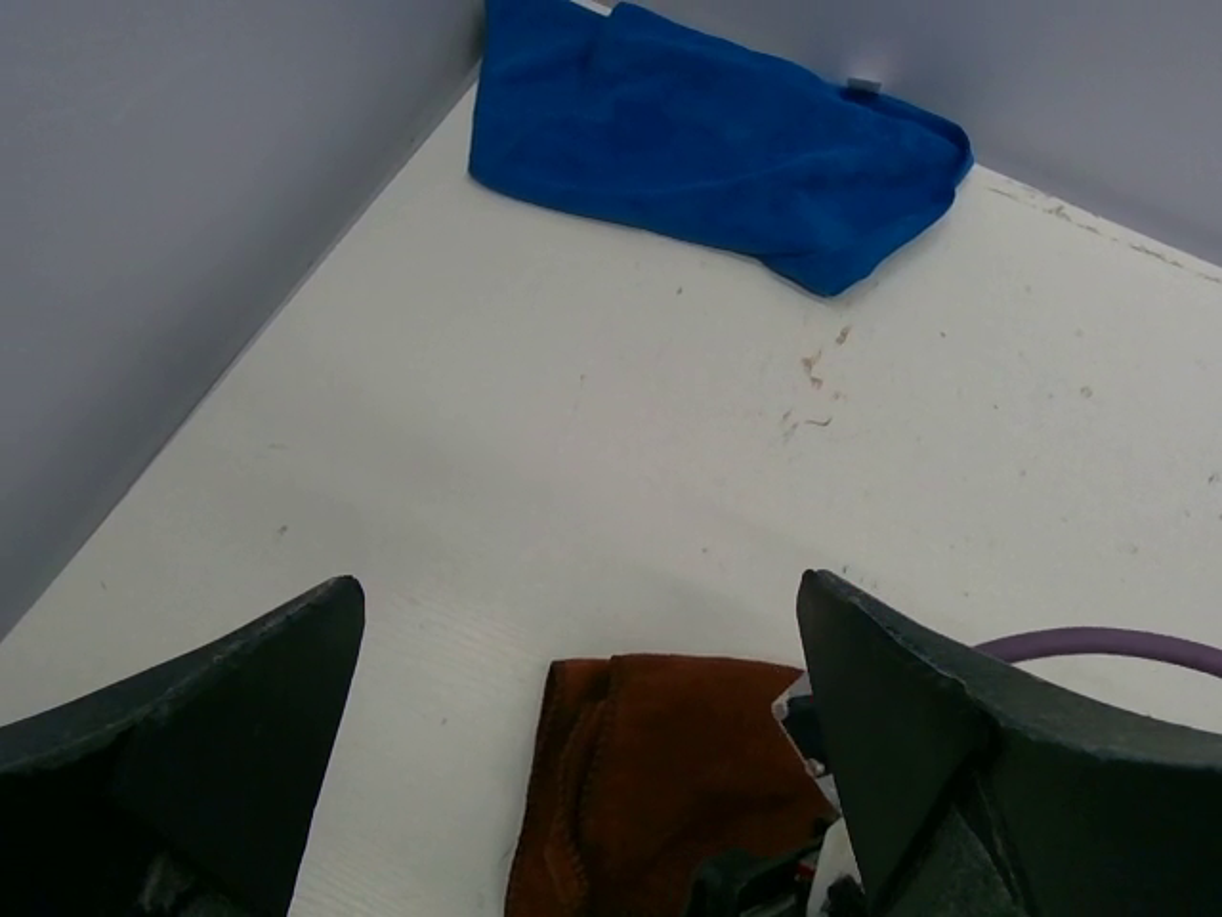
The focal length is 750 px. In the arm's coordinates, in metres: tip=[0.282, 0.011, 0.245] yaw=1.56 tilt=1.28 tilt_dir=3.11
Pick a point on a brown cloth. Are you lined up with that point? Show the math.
Brown cloth: at (669, 768)
Spot straight below the gripper: (556, 714)
Offset right in the image ~ 0.052 m
Offset up in the image ~ -0.023 m
Image right, in the arm's axes = (cos(yaw), sin(yaw)) = (cos(1.56), sin(1.56)) = (0.011, 1.000)
Image up, in the arm's axes = (-sin(yaw), cos(yaw)) = (-1.000, 0.011)
Move = offset right * image right + offset up * image up = 0.052 * (0.011, 1.000) + (-0.023) * (-1.000, 0.011) = (0.024, 0.052) m
Goal = tip + move = (0.282, 0.011) + (0.024, 0.052) = (0.306, 0.063) m
Distance to move = sqrt(0.024**2 + 0.052**2) = 0.057 m
Lined up (within 0.02 m)? 0.057 >= 0.02, so no
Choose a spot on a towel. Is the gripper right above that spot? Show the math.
Towel: at (634, 119)
Spot straight below the gripper: (556, 714)
Offset right in the image ~ 0.039 m
Offset up in the image ~ 0.387 m
Image right, in the arm's axes = (cos(yaw), sin(yaw)) = (cos(1.56), sin(1.56)) = (0.011, 1.000)
Image up, in the arm's axes = (-sin(yaw), cos(yaw)) = (-1.000, 0.011)
Move = offset right * image right + offset up * image up = 0.039 * (0.011, 1.000) + 0.387 * (-1.000, 0.011) = (-0.387, 0.043) m
Goal = tip + move = (0.282, 0.011) + (-0.387, 0.043) = (-0.105, 0.054) m
Distance to move = sqrt((-0.387)**2 + 0.043**2) = 0.389 m
Lined up (within 0.02 m)? 0.389 >= 0.02, so no
